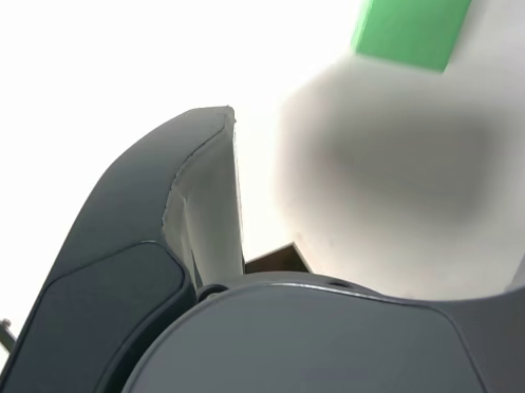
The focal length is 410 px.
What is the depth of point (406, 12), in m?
0.173
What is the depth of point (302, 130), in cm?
24.2
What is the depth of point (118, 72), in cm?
25.3
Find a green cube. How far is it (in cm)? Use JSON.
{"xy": [416, 7], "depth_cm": 17.2}
